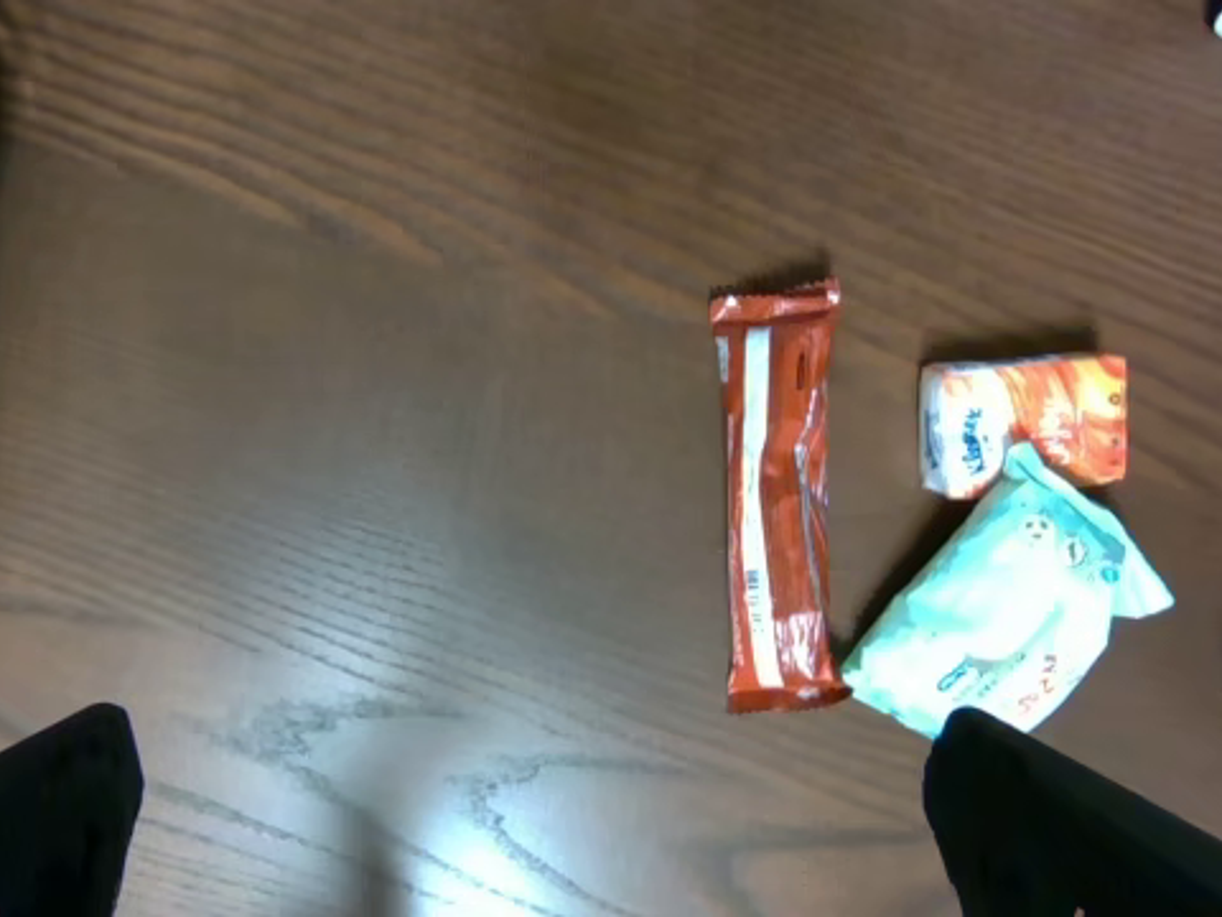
Sanity check: how long is the teal packet seen at [986, 640] really? (in cm)
11.4cm.
So how far away from us is the small orange packet seen at [1047, 403] in this picture? (in cm)
32.6cm.
How far apart, point to point, are the small orange packet seen at [1047, 403] and the teal packet seen at [986, 640]? (in cm)
9.7cm.
